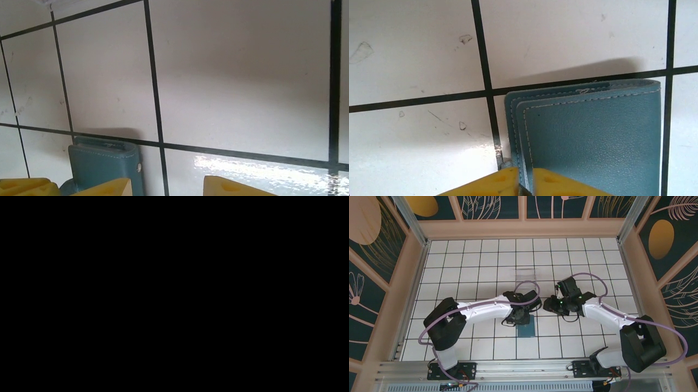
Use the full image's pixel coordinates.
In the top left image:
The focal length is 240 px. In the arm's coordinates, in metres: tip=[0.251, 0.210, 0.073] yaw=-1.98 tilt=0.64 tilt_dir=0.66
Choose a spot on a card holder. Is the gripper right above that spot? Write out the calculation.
Card holder: pixel (104, 165)
Where the gripper would land: (223, 142)
Error right in the picture ≈ -0.083 m
Error up in the picture ≈ -0.027 m
Picture right, in the arm's axes = (cos(yaw), sin(yaw)) = (cos(-1.98), sin(-1.98)) = (-0.398, -0.917)
Picture up, in the arm's axes = (-sin(yaw), cos(yaw)) = (0.917, -0.398)
Move = error right × picture right + error up × picture up = -0.083 × (-0.398, -0.917) + (-0.027) × (0.917, -0.398) = (0.008, 0.087) m
Goal = tip + move = (0.251, 0.210) + (0.008, 0.087) = (0.259, 0.297) m
Length of the move = √(0.008² + 0.087²) = 0.087 m
Lined up (within 0.02 m)? 0.087 ≥ 0.02, so no
